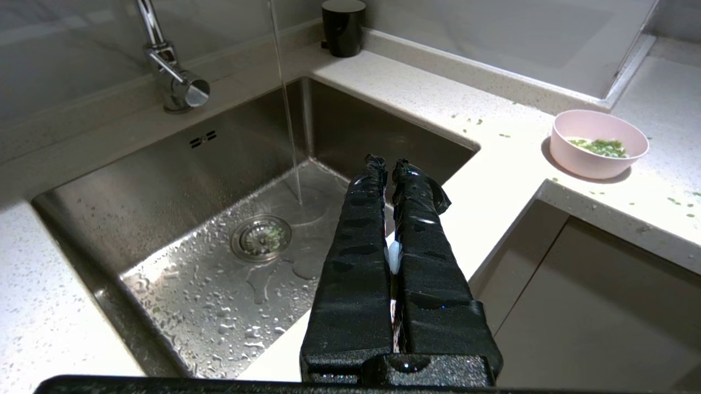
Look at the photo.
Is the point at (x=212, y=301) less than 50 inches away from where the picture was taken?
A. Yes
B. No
A

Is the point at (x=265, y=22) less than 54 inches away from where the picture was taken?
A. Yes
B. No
A

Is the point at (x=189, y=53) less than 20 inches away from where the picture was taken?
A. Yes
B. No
B

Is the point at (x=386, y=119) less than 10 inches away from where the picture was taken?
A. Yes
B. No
B

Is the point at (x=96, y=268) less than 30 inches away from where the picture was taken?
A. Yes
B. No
A

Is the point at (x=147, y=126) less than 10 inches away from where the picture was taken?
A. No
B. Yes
A

